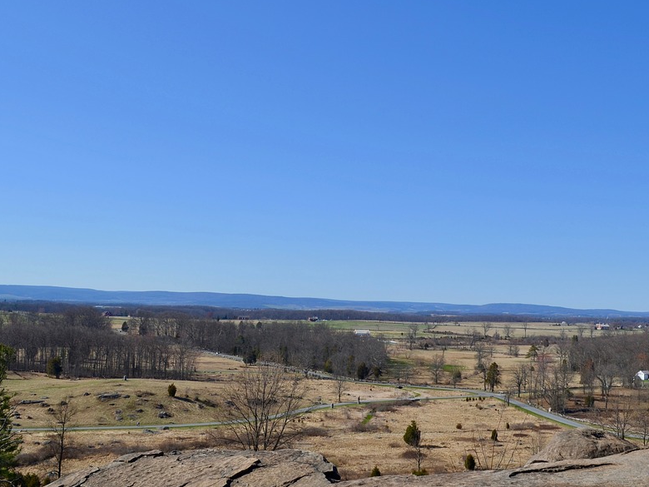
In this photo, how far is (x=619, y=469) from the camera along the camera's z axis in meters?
6.36

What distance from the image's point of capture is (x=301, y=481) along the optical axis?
25.1 ft

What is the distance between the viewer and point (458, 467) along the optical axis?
44445 millimetres

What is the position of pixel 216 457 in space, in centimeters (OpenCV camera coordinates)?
(-131, 263, 881)

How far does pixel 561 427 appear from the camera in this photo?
2372 inches

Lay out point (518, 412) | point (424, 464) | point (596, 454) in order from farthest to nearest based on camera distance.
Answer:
point (518, 412)
point (424, 464)
point (596, 454)

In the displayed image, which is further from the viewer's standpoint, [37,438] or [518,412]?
[518,412]

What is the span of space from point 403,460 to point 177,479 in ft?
135

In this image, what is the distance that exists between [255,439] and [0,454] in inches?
552

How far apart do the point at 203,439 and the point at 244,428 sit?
6520 mm

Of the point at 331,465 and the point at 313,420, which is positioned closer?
the point at 331,465

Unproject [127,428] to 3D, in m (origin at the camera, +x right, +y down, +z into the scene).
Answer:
(-17.04, 16.08, 62.96)

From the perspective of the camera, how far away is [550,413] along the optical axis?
237 ft

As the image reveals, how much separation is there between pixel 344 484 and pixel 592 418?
6870cm

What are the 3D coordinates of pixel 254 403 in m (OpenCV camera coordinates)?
(-3.67, 8.51, 37.84)

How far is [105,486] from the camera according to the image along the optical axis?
8.37 metres

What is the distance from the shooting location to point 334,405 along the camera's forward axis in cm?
7568

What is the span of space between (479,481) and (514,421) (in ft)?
208

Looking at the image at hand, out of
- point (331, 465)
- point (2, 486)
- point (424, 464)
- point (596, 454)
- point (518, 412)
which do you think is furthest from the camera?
point (518, 412)

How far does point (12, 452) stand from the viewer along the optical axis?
4184 centimetres

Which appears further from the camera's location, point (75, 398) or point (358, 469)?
point (75, 398)

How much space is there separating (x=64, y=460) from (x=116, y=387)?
100ft

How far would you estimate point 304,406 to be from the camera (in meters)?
73.8
